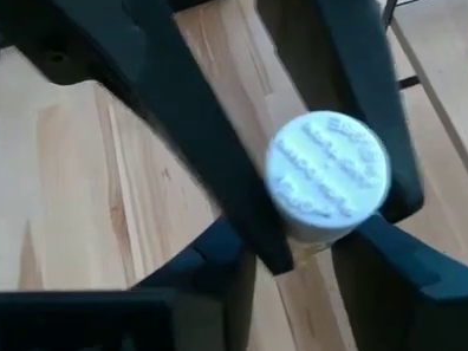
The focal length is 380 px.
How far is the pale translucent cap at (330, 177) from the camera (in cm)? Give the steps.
True size ≈ 2.1 cm
Endpoints: (300, 115), (354, 227)
Size in pixels = √((354 − 300)² + (227 − 115)²) = 124 px
Depth = focal length × true size / size in pixels = 380 × 2.1 / 124 = 6.4 cm
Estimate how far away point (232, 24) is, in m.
0.48
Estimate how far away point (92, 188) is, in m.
0.41
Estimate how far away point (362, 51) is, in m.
0.08
